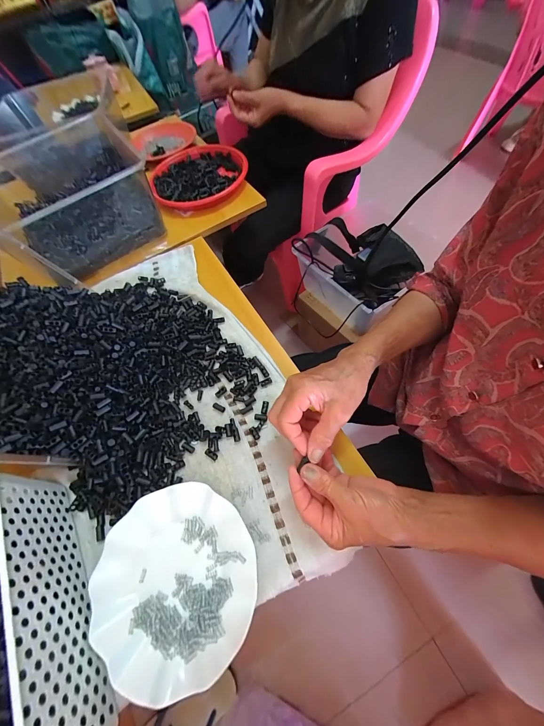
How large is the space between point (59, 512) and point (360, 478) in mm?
373

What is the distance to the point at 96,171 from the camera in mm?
627

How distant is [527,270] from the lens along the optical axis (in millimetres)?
236

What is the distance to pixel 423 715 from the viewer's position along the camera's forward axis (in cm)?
55.1

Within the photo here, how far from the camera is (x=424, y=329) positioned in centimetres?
35.3

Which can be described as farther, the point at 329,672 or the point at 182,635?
the point at 329,672

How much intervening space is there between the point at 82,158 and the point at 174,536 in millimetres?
915

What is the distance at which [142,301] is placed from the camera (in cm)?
48.6

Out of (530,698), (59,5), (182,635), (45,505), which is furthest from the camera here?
(59,5)

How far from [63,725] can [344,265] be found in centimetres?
87.4

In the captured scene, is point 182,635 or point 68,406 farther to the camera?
point 68,406

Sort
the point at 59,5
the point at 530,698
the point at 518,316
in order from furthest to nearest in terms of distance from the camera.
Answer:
the point at 59,5 > the point at 530,698 > the point at 518,316

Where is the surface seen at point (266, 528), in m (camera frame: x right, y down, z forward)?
(-0.007, 0.203, 0.325)

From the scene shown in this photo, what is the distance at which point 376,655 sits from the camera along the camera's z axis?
0.614m

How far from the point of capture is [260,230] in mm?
758

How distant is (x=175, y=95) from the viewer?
1.404 metres

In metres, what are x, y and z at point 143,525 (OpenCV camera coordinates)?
(-0.160, 0.202, 0.331)

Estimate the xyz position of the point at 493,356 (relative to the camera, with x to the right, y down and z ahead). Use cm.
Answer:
(23.7, -0.7, 28.5)

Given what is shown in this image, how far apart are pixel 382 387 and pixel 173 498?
356 millimetres

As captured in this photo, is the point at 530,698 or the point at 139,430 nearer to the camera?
the point at 139,430

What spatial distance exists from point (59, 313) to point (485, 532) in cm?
59.2

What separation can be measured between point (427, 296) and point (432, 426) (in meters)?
0.176

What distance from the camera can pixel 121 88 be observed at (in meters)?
1.137
